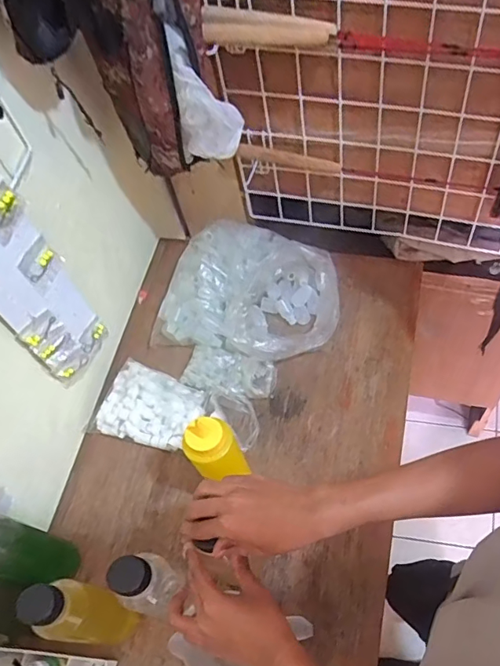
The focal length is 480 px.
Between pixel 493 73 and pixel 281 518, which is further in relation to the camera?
pixel 493 73

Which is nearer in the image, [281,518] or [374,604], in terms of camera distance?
[281,518]

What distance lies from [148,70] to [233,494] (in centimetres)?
48.2

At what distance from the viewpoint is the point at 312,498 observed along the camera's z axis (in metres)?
0.410

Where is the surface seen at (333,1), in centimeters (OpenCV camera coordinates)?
(11.6, -37.6, 71.6)

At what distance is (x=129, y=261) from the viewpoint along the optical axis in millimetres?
905

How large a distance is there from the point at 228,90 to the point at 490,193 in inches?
16.55

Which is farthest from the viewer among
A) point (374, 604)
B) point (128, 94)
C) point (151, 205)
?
point (151, 205)

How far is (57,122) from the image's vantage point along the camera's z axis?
75.3cm

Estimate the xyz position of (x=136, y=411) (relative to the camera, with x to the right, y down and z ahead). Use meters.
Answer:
(-0.165, 0.132, 0.760)

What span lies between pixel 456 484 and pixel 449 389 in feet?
2.919

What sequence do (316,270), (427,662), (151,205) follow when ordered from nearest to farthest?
(427,662) < (316,270) < (151,205)

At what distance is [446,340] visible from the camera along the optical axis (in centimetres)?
109.0

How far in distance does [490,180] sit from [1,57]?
2.092 ft

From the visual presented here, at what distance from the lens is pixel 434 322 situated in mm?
1058

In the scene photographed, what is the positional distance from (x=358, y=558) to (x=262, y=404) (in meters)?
0.285

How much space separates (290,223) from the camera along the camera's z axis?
3.241 ft

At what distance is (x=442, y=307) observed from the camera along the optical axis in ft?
3.338

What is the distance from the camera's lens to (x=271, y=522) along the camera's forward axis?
1.320 feet

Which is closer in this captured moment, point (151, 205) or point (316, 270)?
point (316, 270)

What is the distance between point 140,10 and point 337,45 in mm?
243

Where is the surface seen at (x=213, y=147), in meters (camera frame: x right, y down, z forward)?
(-0.033, -0.215, 0.731)

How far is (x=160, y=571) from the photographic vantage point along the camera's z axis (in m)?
0.491
